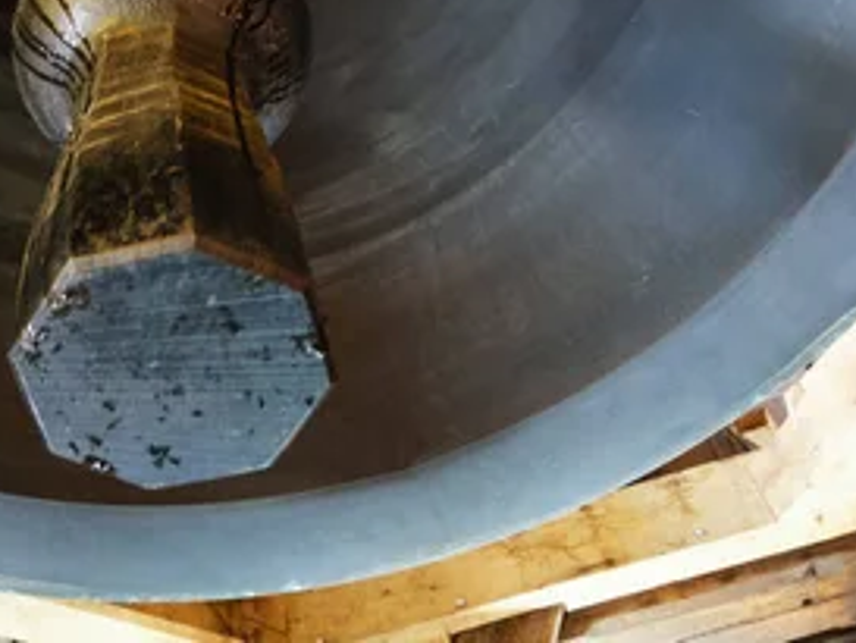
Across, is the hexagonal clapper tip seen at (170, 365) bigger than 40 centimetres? No
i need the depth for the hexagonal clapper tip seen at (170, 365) 1.427 metres
